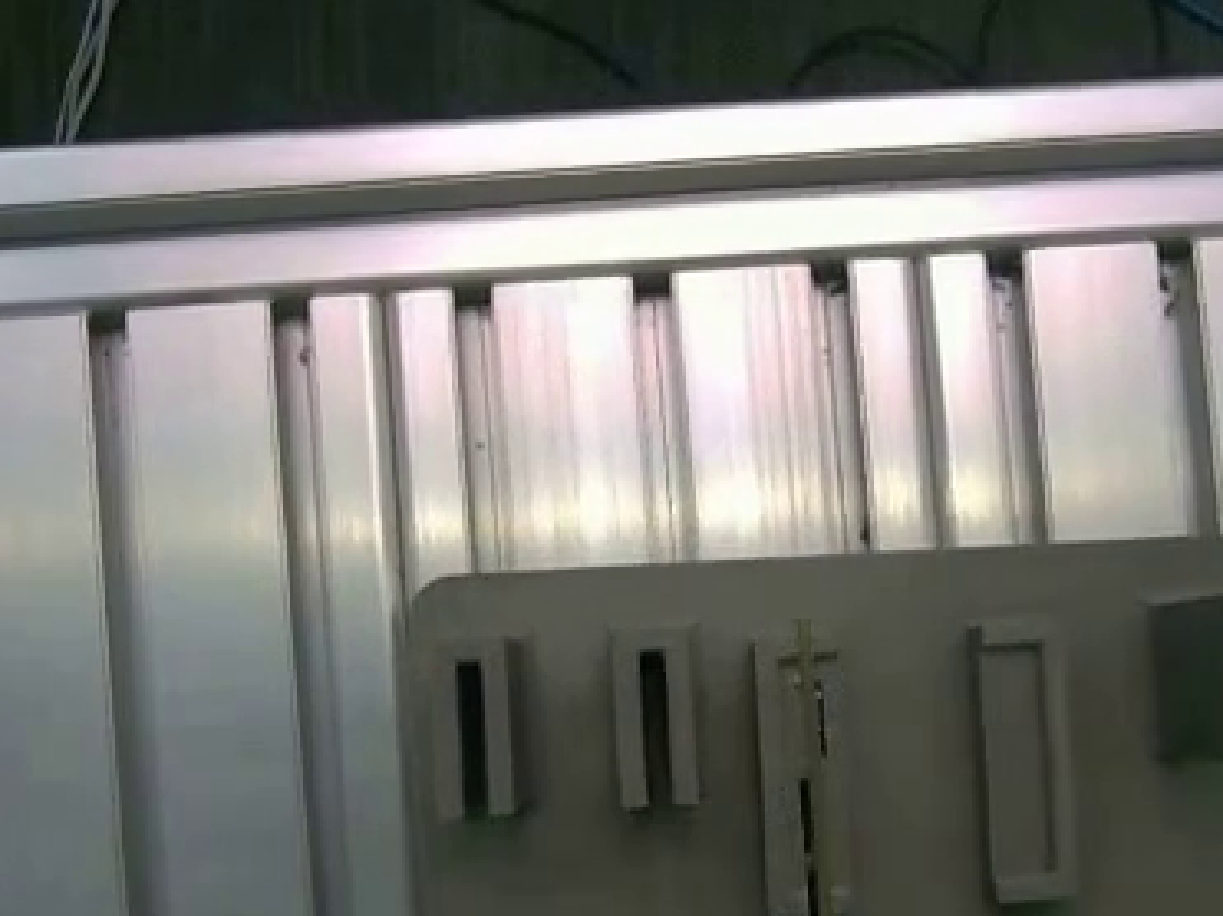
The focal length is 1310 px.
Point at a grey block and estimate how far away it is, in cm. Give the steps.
Position in the image: (1016, 654)
Edge pixels: (1016, 620), (1034, 899)
Apparent size = √((1034 − 1016)² + (899 − 620)²) = 280 px
Real size ≈ 5.8 cm
Depth = focal length × real size ÷ apparent size = 1310 × 5.8 ÷ 280 = 27.1 cm
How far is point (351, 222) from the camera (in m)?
0.295
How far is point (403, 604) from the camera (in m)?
0.286
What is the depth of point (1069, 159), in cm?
30.0
